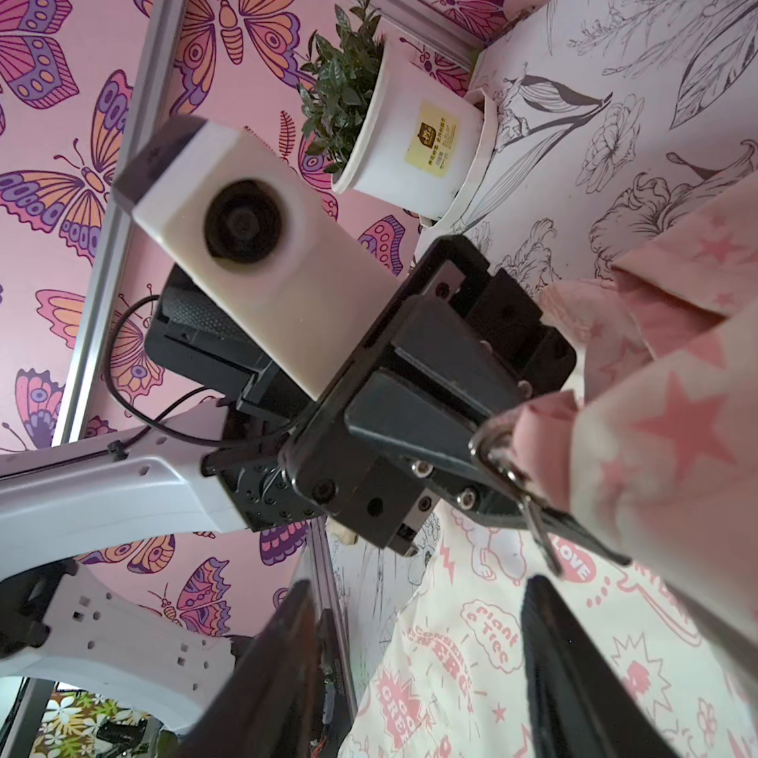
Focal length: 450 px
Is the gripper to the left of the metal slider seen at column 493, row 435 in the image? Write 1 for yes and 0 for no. 1
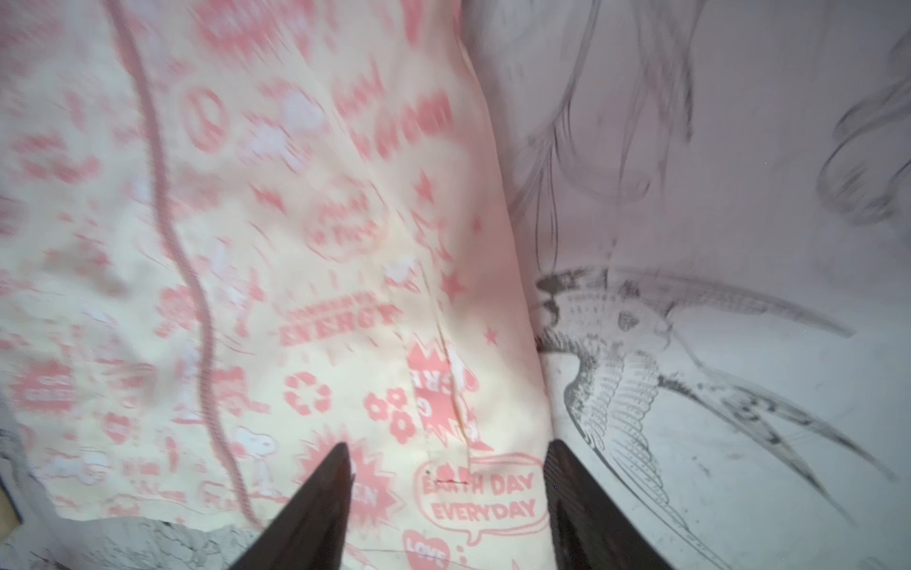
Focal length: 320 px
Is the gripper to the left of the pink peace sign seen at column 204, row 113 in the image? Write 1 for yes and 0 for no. 0
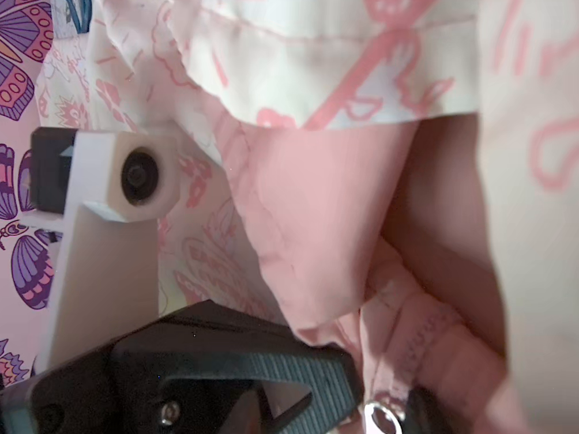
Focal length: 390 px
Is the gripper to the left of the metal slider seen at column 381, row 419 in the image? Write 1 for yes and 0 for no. 1
